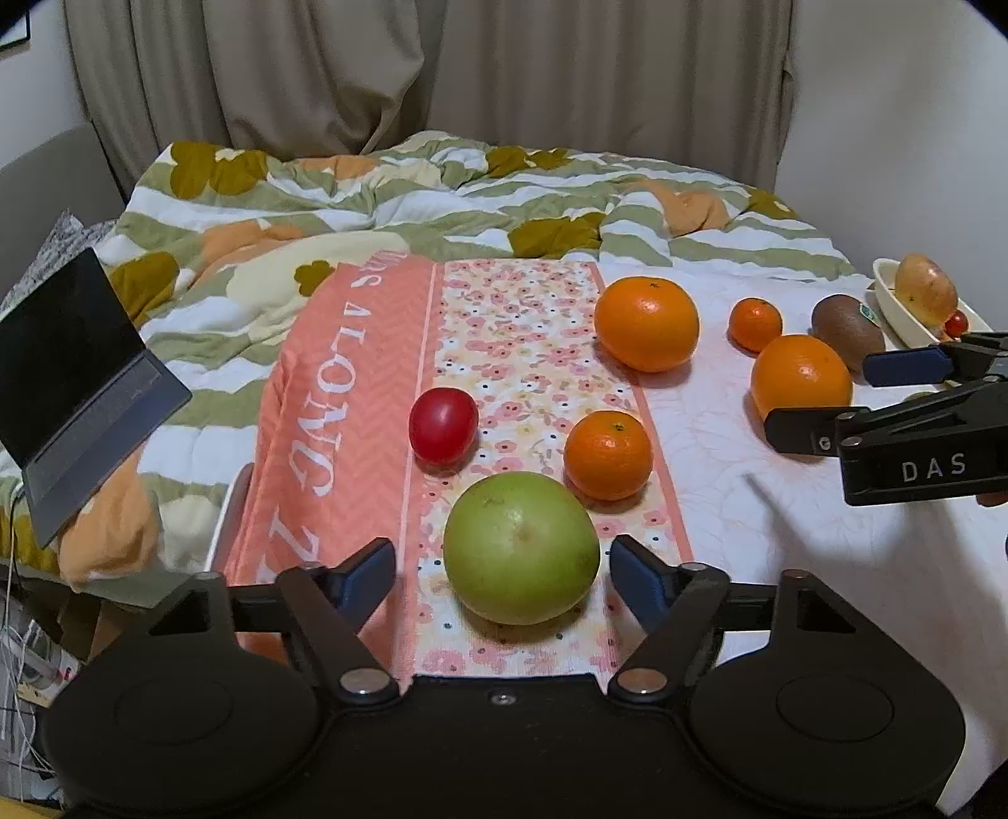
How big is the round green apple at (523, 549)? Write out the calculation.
True size ~ 5.0 cm
Endpoints: (442, 549), (600, 549)
Apparent size = 600 - 442 = 158 px
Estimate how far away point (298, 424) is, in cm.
20.1
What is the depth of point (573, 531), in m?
0.141
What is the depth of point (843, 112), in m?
0.753
